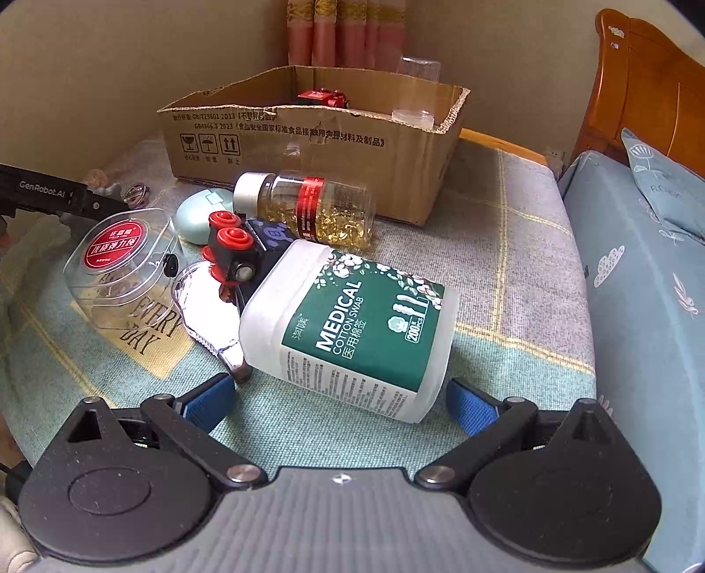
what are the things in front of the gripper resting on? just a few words a cloth-covered table
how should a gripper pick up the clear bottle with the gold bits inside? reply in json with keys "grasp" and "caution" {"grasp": "close the fingers across the middle of its round body", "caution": "grip gently and keep it from rolling away"}
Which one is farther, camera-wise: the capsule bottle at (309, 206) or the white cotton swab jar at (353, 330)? The capsule bottle.
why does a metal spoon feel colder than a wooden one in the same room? metal conducts heat away from your hand faster than wood does.
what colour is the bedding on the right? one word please blue
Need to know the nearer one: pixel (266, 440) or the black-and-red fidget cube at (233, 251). Pixel (266, 440).
